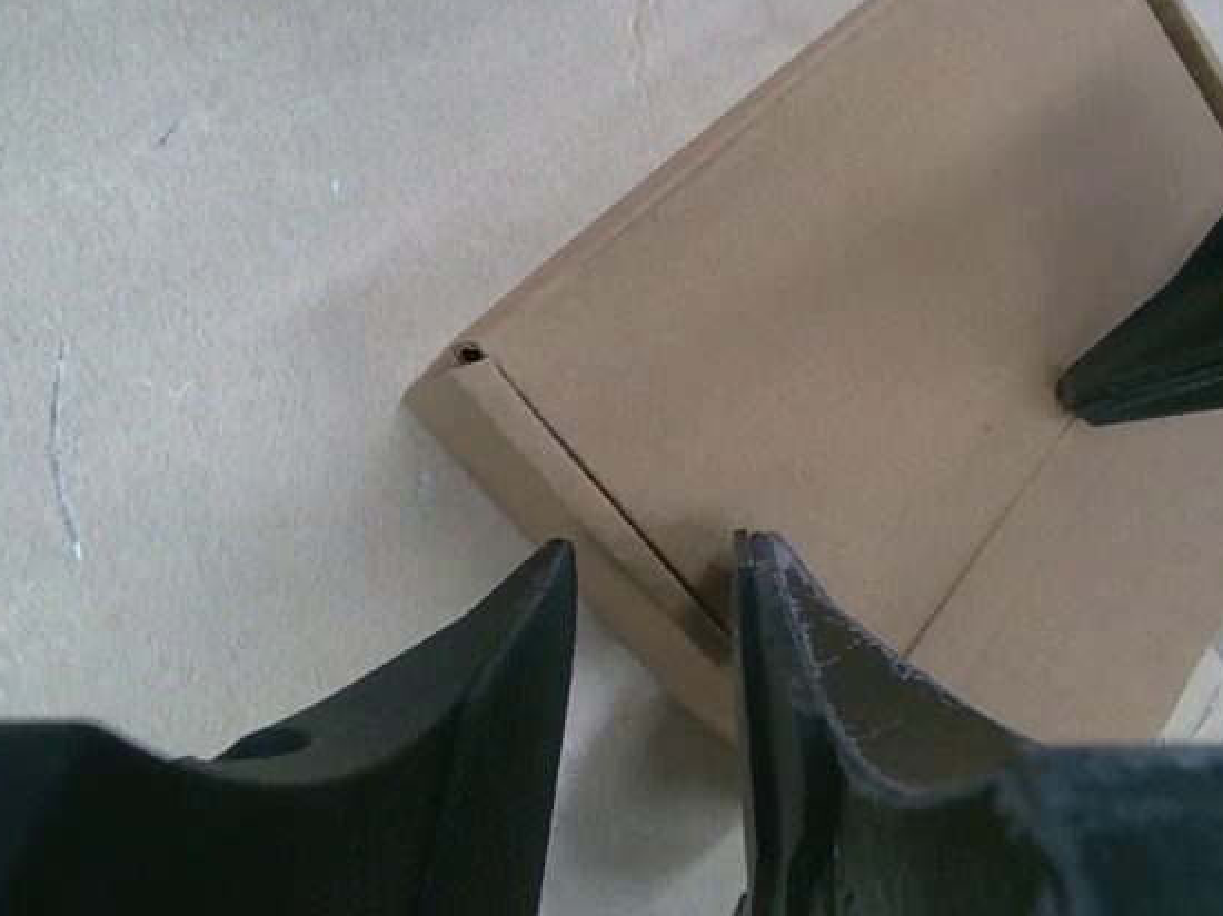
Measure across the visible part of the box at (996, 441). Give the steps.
True size ≈ 14.2 cm
Endpoints: (728, 115), (1188, 675)
Apparent size = √((1188 − 728)² + (675 − 115)²) = 725 px
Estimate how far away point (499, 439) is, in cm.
14.3
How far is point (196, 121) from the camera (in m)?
0.171
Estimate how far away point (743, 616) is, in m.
0.133
